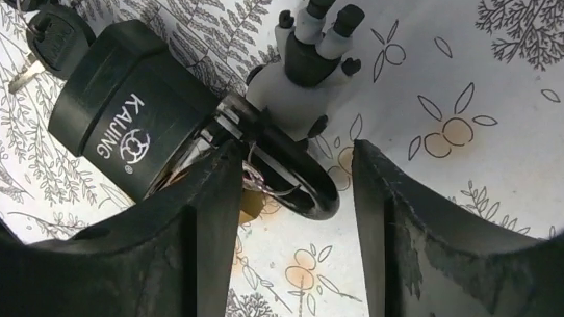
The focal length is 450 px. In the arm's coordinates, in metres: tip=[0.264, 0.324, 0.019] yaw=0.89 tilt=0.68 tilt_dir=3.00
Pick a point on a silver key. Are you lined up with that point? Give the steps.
Silver key: at (20, 82)
Going straight down, the gripper lands at: (296, 148)
Error right in the image ≈ -0.149 m
Error up in the image ≈ 0.004 m
Image right, in the arm's axes = (cos(yaw), sin(yaw)) = (cos(0.89), sin(0.89)) = (0.629, 0.777)
Image up, in the arm's axes = (-sin(yaw), cos(yaw)) = (-0.777, 0.629)
Move = error right × image right + error up × image up = -0.149 × (0.629, 0.777) + 0.004 × (-0.777, 0.629) = (-0.097, -0.113) m
Target = tip + move = (0.264, 0.324) + (-0.097, -0.113) = (0.167, 0.211) m
Length of the move = √((-0.097)² + (-0.113)²) = 0.149 m
Lined up (within 0.02 m)? 0.149 ≥ 0.02, so no
